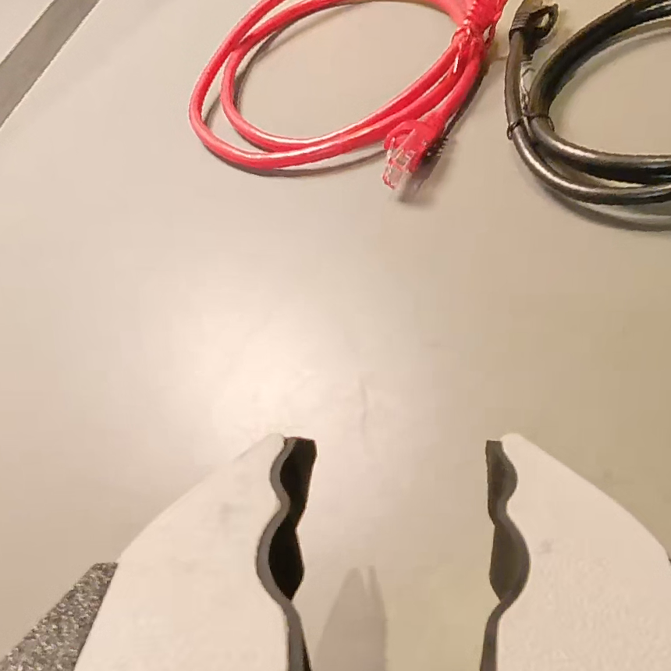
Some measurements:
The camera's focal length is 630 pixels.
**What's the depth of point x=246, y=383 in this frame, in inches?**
9.2 in

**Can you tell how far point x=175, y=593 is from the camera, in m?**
0.082 m

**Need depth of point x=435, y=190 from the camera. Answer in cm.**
27.0 cm

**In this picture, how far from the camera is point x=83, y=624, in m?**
0.078 m

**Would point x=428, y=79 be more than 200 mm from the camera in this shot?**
yes

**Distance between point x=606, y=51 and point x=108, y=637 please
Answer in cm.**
30.3 cm

